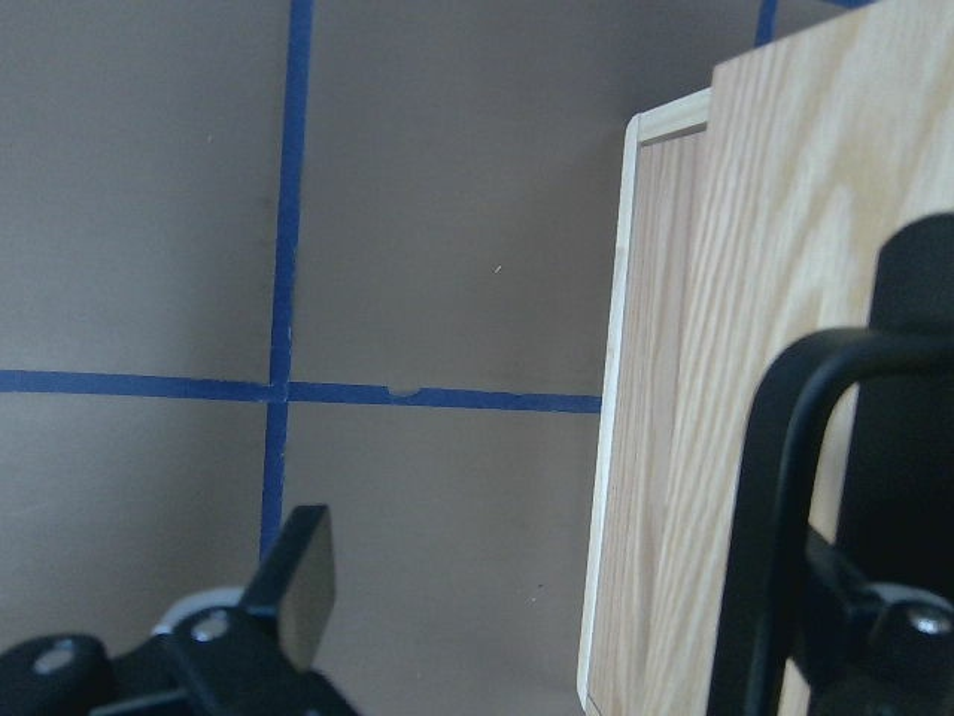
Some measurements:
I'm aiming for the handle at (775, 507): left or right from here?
Right.
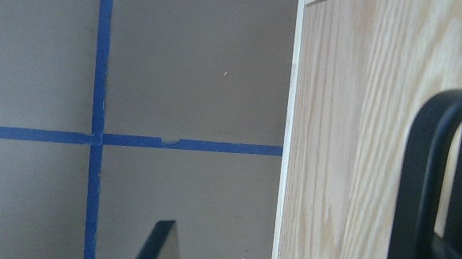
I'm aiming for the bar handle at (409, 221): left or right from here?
Right.
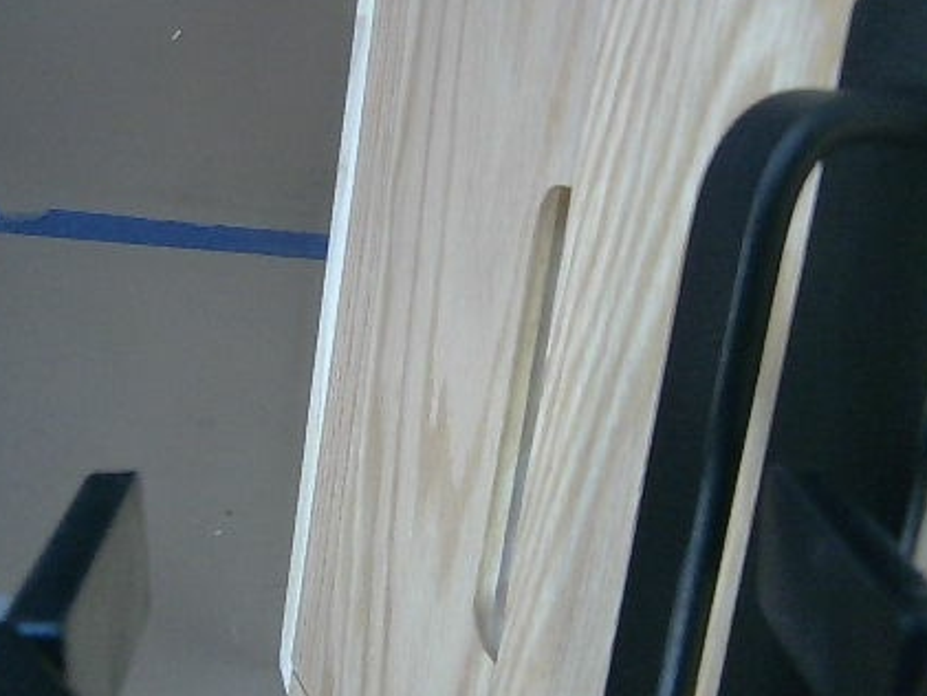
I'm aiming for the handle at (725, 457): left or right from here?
Right.
